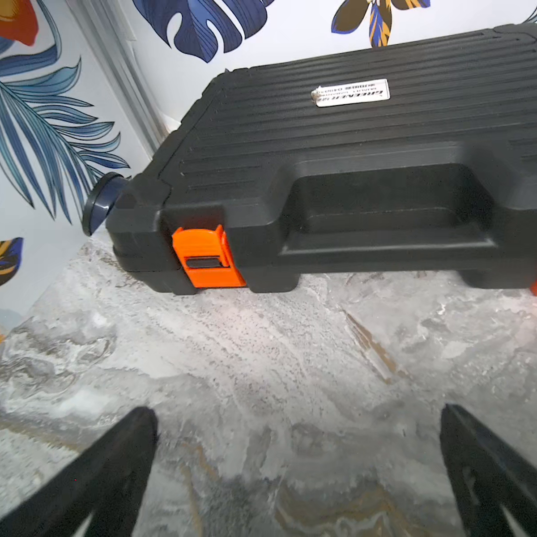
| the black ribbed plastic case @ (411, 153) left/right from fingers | Right 7 centimeters. |
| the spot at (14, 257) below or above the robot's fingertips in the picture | Above. |
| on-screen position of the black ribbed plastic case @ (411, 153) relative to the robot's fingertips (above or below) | Above. |
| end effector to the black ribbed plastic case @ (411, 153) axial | 13 centimeters. |
